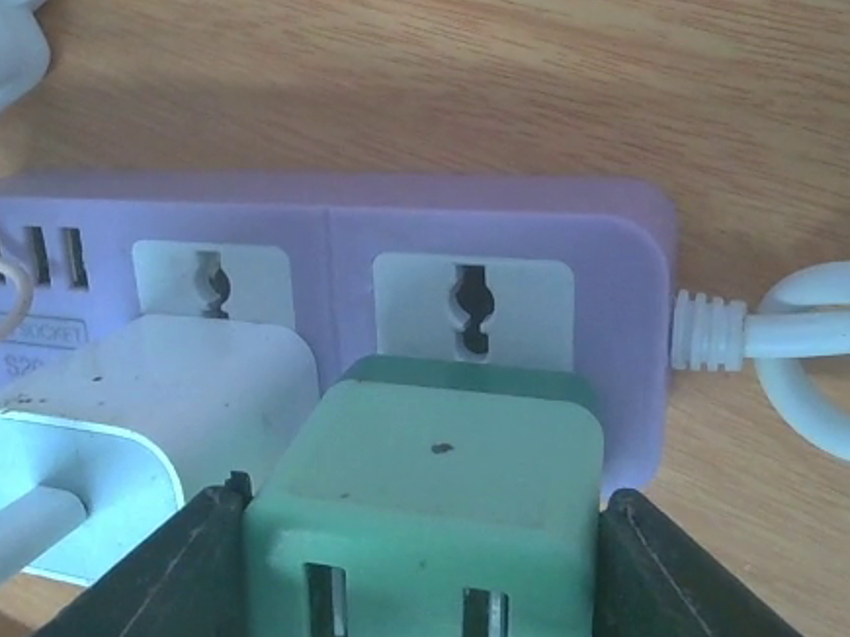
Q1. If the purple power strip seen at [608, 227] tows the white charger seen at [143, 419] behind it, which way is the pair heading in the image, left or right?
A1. right

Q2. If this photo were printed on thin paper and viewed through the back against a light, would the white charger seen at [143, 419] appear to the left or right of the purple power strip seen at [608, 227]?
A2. right

